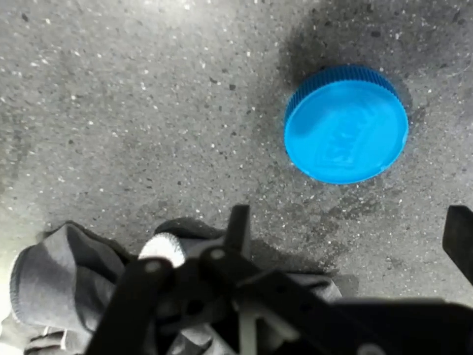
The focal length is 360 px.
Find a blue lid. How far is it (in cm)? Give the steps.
Location: (347, 130)
Endpoints: (284, 124), (408, 124)
Size in the image = 408 − 284 = 124 px
Real size ≈ 7.1 cm
Depth = focal length × real size / size in the image = 360 × 7.1 / 124 = 20.6 cm
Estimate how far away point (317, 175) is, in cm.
22.9
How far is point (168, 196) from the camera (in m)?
0.267
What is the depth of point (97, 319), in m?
0.275
